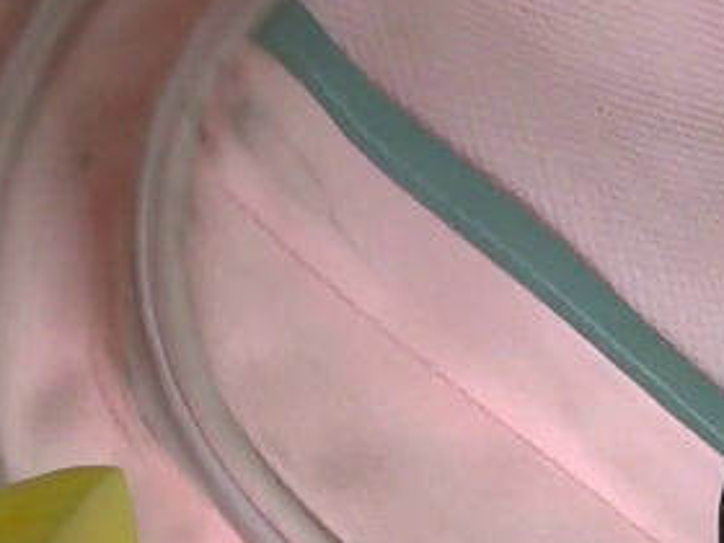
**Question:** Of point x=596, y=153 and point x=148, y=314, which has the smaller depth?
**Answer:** Point x=148, y=314

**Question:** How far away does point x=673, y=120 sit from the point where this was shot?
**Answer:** Approx. 0.180 meters

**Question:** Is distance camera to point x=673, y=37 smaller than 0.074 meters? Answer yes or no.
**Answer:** No

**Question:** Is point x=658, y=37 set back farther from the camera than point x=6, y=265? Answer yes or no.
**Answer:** Yes

